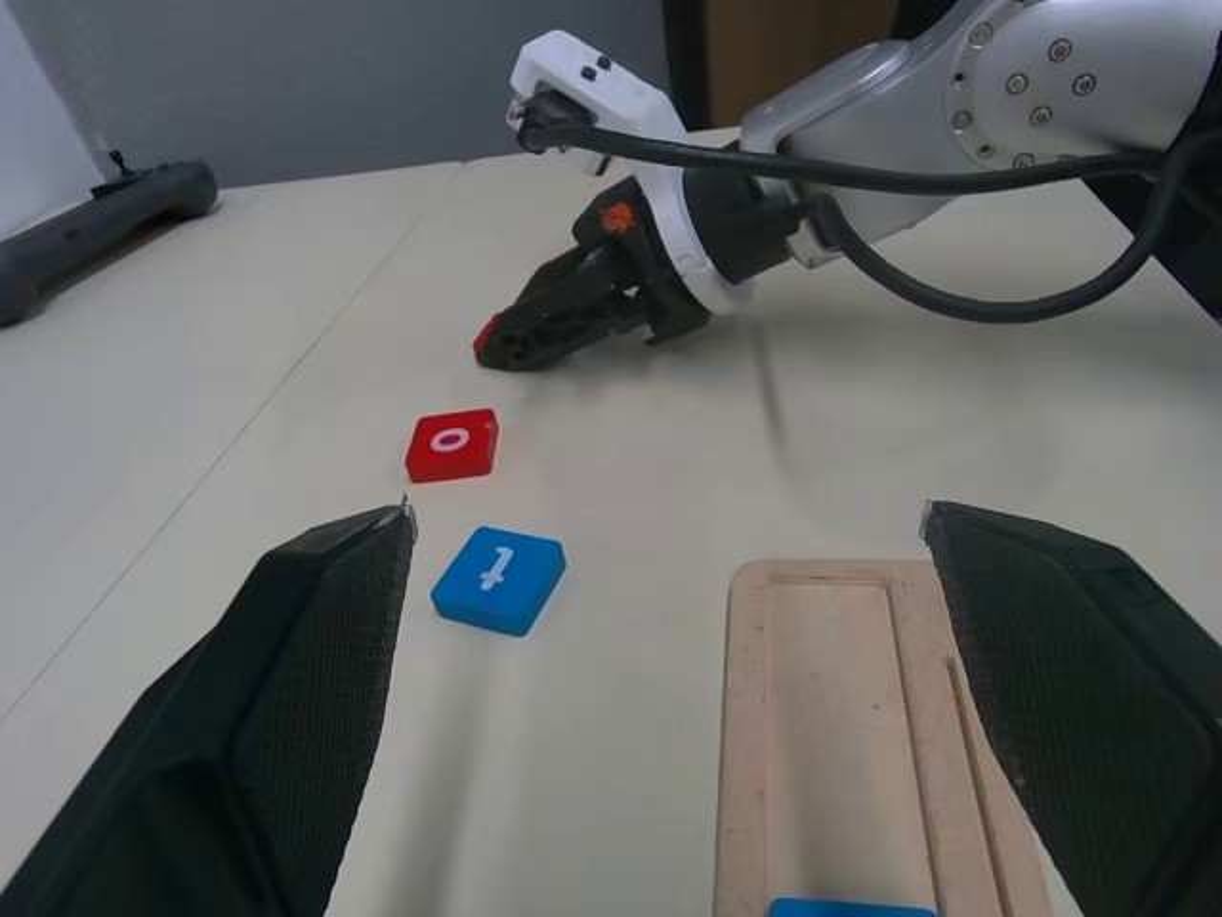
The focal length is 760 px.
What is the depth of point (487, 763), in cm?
18.6
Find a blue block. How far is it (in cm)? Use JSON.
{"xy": [499, 583], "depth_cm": 22.7}
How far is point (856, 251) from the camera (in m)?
0.246
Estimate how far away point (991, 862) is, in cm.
15.1
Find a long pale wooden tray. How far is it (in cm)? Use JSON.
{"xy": [867, 791], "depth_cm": 16.3}
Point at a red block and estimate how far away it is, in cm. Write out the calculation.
Pixel: (451, 447)
Endpoints: (408, 451), (495, 441)
Apparent size = sqrt((495 - 408)^2 + (451 - 441)^2) = 88 px
Actual size ≈ 3.5 cm
Distance = focal length * actual size / apparent size = 760 * 3.5 / 88 = 30.2 cm
